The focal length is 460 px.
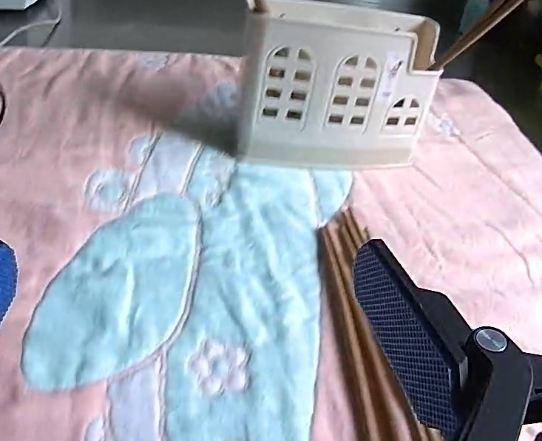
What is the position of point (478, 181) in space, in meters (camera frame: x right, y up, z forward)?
(0.231, 0.032, 0.471)

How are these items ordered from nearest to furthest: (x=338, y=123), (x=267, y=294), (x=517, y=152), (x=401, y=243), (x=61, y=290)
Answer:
(x=61, y=290) < (x=267, y=294) < (x=401, y=243) < (x=338, y=123) < (x=517, y=152)

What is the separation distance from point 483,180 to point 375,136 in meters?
0.148

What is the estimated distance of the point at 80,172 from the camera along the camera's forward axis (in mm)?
372

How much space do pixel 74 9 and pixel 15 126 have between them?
1.515 feet

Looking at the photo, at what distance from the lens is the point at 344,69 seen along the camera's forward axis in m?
0.377

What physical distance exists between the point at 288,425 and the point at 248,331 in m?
0.070

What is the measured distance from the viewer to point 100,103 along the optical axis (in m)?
0.462

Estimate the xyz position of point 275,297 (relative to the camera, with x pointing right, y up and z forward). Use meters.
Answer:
(0.004, -0.054, 0.317)

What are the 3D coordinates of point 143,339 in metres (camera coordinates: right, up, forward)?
(-0.075, -0.077, 0.272)

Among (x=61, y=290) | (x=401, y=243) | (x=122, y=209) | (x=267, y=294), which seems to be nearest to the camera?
(x=61, y=290)

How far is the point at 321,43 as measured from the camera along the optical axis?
14.06 inches

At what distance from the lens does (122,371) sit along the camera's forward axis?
0.253 m

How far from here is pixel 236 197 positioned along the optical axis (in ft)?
1.270

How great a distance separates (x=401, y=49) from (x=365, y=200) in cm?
13.8

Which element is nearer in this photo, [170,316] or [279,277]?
[170,316]

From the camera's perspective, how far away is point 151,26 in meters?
0.711

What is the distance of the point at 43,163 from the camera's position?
371 mm

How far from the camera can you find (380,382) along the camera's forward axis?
27.8 cm

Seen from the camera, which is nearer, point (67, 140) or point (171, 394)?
point (171, 394)

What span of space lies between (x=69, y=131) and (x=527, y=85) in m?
0.862

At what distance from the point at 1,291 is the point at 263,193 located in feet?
1.012

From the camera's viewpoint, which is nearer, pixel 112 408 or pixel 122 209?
pixel 112 408
